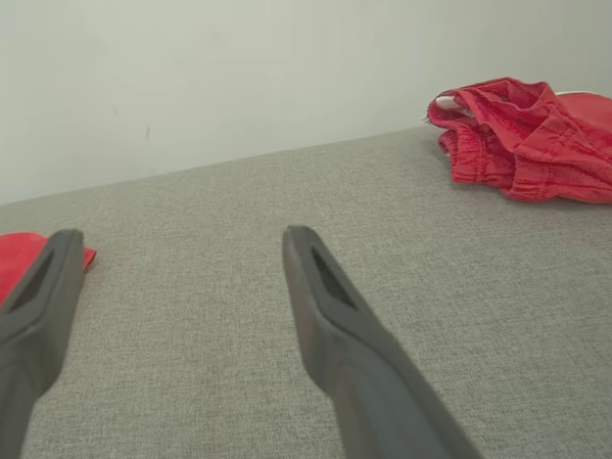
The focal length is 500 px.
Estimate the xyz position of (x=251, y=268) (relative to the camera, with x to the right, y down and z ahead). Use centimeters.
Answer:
(-3.3, 2.4, 31.0)

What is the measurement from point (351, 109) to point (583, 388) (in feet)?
1.526

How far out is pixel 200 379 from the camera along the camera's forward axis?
241 mm

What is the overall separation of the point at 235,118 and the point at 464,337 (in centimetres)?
44.5

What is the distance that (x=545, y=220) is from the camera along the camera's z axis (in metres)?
0.328

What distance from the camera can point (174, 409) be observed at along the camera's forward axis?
228 mm

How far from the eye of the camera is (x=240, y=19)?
0.573 metres

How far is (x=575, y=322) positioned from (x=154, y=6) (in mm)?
512

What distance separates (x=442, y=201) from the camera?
358 mm

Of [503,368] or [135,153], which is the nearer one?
[503,368]

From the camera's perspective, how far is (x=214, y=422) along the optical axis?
221mm

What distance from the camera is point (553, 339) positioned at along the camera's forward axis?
0.826 ft

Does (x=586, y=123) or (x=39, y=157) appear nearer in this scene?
(x=586, y=123)

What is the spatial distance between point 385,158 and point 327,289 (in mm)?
349

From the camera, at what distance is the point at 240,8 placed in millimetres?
567

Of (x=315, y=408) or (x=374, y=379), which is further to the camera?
(x=315, y=408)

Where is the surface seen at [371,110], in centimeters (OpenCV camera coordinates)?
(7.8, -14.7, 64.3)

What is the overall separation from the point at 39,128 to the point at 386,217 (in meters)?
0.478

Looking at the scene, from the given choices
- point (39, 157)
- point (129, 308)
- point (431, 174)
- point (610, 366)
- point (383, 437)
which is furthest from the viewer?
point (39, 157)

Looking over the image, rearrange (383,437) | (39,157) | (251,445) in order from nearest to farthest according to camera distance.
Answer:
(383,437), (251,445), (39,157)

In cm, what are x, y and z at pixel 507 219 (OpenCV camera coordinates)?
(12.0, -0.6, 33.2)

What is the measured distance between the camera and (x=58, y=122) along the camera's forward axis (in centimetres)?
59.1

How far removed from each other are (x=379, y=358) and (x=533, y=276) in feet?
0.771
